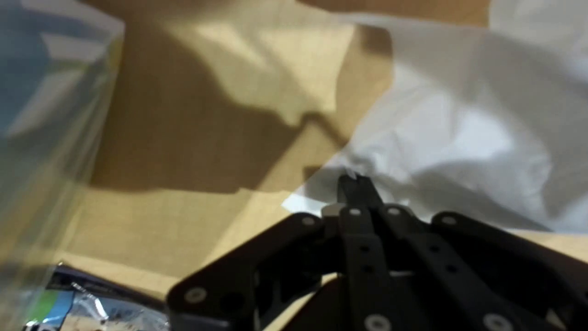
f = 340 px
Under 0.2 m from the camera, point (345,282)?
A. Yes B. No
A
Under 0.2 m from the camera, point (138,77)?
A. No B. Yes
B
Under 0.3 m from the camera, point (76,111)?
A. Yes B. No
A
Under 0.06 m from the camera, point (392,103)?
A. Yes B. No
B
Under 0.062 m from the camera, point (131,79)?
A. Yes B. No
B
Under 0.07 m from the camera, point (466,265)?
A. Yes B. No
B
